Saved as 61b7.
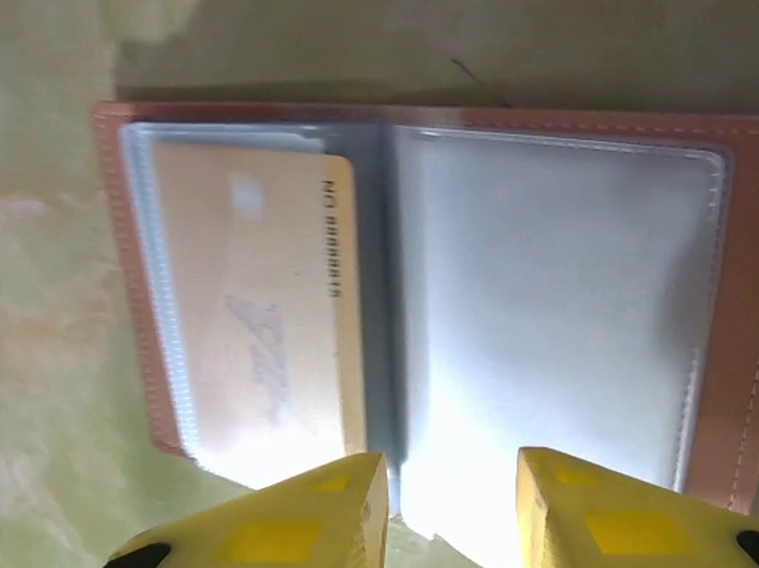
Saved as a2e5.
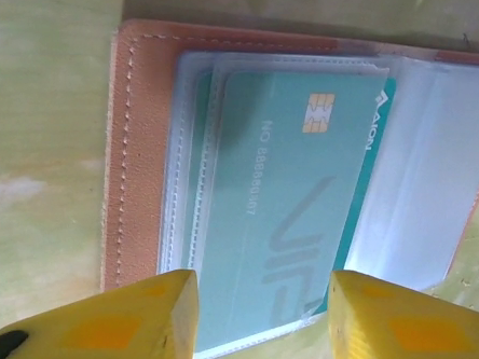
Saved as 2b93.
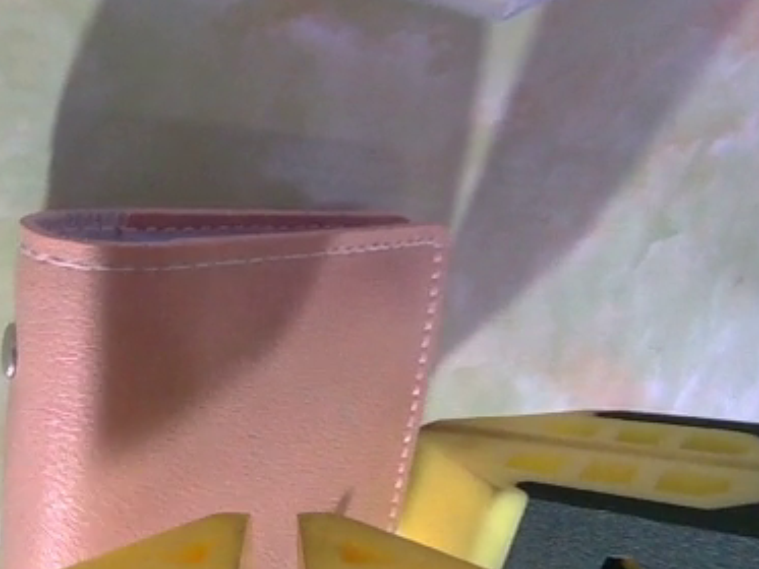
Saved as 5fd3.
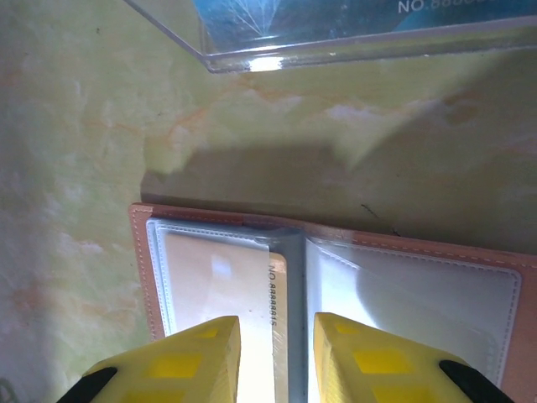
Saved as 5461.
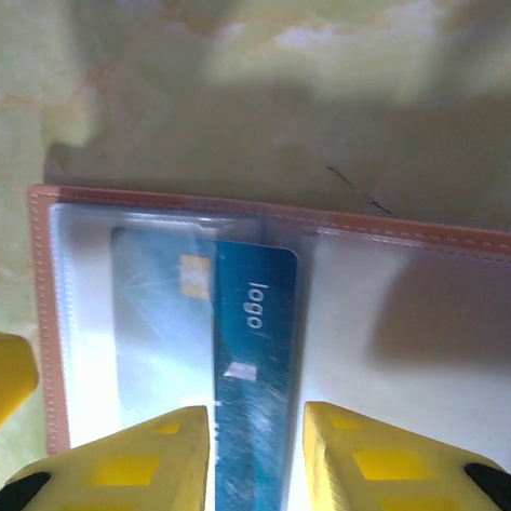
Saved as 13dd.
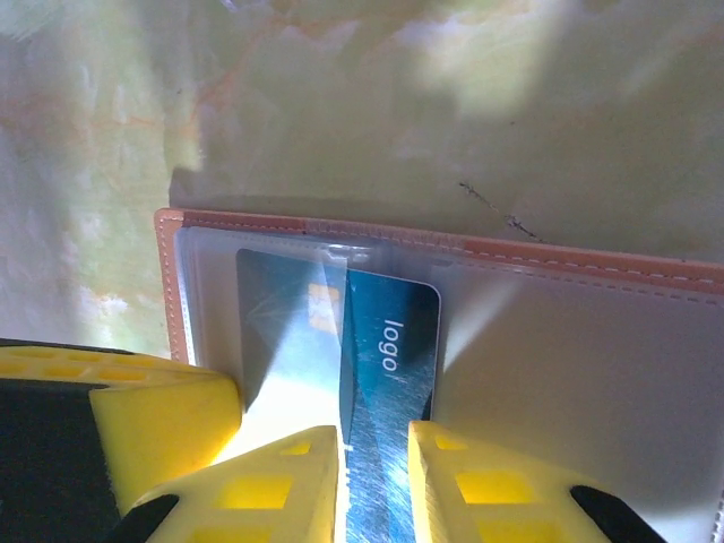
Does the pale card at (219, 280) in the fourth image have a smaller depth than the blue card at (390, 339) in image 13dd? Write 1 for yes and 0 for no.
0

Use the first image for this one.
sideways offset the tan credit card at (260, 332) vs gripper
0.043 metres to the left

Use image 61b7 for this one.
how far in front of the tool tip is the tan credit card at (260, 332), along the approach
approx. 0.043 metres

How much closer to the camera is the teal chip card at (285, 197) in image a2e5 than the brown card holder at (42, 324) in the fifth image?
0.033 metres

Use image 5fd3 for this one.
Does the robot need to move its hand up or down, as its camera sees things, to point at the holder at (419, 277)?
up

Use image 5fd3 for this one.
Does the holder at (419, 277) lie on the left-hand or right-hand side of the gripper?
right

